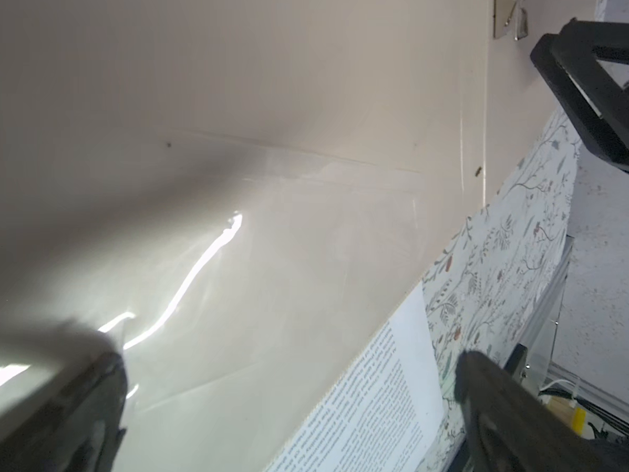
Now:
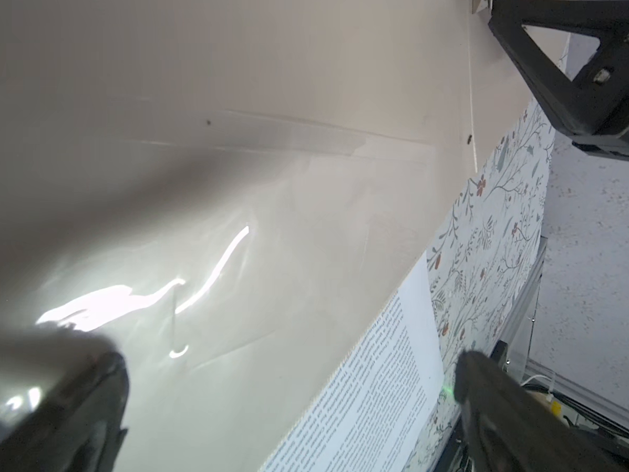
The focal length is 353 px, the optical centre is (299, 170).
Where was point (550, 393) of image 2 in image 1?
[574, 399]
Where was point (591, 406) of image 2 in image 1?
[619, 415]
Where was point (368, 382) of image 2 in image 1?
[371, 388]
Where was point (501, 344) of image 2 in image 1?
[520, 348]
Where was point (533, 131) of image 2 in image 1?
[559, 124]
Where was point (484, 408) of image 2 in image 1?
on the gripper
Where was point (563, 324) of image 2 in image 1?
[589, 328]
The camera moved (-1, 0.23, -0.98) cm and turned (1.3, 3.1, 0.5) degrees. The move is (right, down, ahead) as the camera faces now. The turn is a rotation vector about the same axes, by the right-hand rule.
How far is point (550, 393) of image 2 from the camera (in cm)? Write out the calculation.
Same point in image 1: (574, 399)
Lens distortion: small, but non-square pixels can throw off triangulation
Depth by eye ≈ 65.3 cm
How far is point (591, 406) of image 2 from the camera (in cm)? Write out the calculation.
Same point in image 1: (619, 415)
Lens distortion: small, but non-square pixels can throw off triangulation
Depth by eye ≈ 62.9 cm
